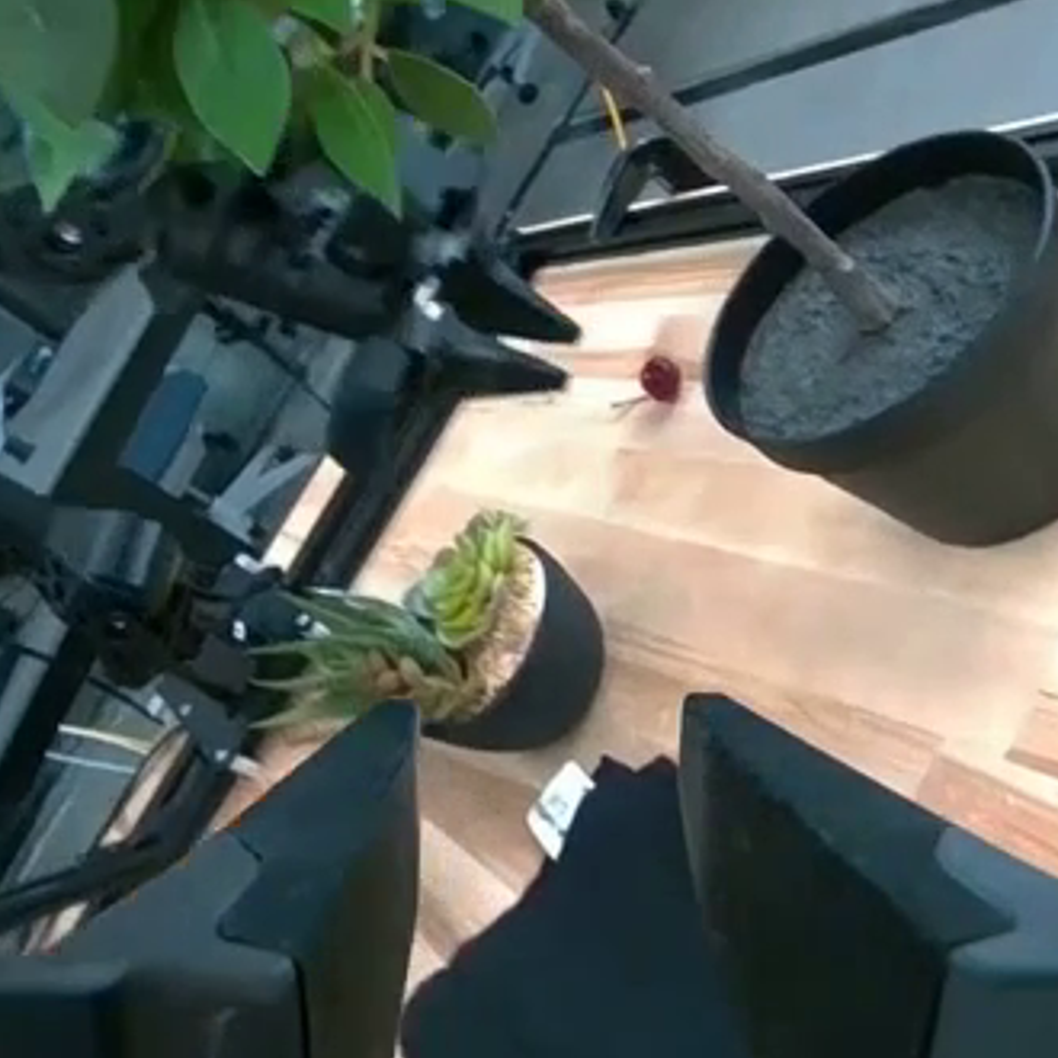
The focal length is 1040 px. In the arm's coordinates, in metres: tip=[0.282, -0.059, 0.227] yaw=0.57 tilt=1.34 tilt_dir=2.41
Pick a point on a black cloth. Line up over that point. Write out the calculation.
Black cloth: pixel (569, 1027)
Spot straight below the gripper: right of the picture
Gap right in the picture ≈ -0.197 m
Gap up in the picture ≈ 0.102 m
Picture right, in the arm's axes = (cos(yaw), sin(yaw)) = (cos(0.57), sin(0.57)) = (0.842, 0.540)
Picture up, in the arm's axes = (-sin(yaw), cos(yaw)) = (-0.540, 0.842)
Move = gap right · picture right + gap up · picture up = -0.197 · (0.842, 0.540) + 0.102 · (-0.540, 0.842) = (-0.221, -0.020) m
Target = tip + move = (0.282, -0.059) + (-0.221, -0.020) = (0.061, -0.079) m
Distance to move = √((-0.221)² + (-0.020)²) = 0.222 m
Lined up before moving (within 0.02 m)? 0.222 ≥ 0.02, so no
